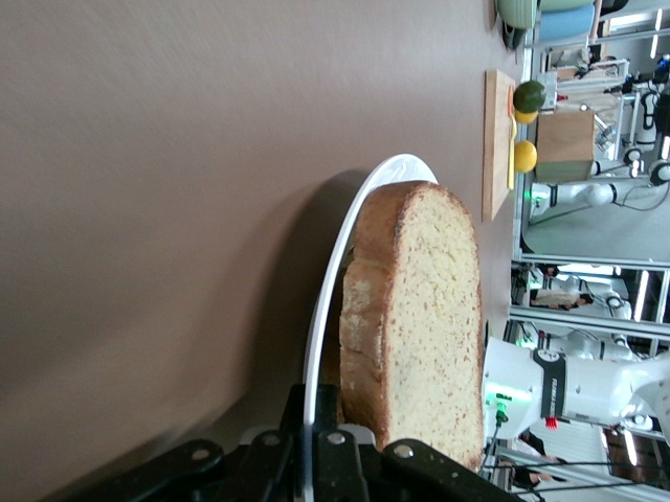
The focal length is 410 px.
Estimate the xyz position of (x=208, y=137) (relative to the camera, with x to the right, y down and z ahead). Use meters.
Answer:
(-0.040, -0.036, 0.124)

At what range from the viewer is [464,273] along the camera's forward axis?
0.665ft

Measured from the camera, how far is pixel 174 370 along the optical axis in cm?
11.9

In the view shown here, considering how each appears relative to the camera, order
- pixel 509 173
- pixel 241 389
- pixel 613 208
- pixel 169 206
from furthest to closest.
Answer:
1. pixel 613 208
2. pixel 509 173
3. pixel 241 389
4. pixel 169 206

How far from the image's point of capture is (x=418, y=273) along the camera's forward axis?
0.522ft

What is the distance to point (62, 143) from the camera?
0.087 metres

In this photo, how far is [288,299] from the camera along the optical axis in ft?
0.559

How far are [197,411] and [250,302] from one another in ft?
0.132

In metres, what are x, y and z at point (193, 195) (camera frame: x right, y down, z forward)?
(-0.043, -0.018, 0.120)

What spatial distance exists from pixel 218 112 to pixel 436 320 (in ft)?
0.385

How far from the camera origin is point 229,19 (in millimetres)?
128

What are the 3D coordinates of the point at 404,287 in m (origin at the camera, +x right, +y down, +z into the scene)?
(0.024, 0.012, 0.150)

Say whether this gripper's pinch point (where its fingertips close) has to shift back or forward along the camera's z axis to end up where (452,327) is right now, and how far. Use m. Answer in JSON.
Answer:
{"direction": "forward", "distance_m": 0.024}

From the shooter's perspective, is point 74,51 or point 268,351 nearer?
point 74,51

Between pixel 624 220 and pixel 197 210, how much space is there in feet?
8.909

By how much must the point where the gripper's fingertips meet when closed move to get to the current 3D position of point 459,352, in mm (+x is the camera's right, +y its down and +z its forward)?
(68, -15, 31)

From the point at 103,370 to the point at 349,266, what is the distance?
0.277 ft

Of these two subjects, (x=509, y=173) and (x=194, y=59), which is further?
(x=509, y=173)

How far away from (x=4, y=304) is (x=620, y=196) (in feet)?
9.001

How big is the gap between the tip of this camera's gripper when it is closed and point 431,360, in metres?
0.053

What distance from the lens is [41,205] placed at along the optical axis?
0.276 feet

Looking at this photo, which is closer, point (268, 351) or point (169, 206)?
point (169, 206)

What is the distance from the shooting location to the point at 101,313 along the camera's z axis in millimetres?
97

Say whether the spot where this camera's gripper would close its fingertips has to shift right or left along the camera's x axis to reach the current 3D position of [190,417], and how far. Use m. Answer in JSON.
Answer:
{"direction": "left", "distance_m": 0.036}

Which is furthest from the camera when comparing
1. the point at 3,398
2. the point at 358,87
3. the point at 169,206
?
the point at 358,87

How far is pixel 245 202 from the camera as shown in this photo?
5.58 inches

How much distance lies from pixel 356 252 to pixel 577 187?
262.7cm
